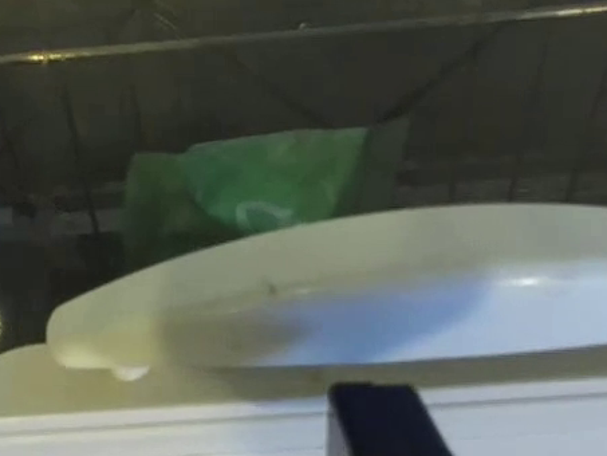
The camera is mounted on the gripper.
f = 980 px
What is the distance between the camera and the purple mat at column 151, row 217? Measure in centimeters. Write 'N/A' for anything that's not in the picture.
N/A
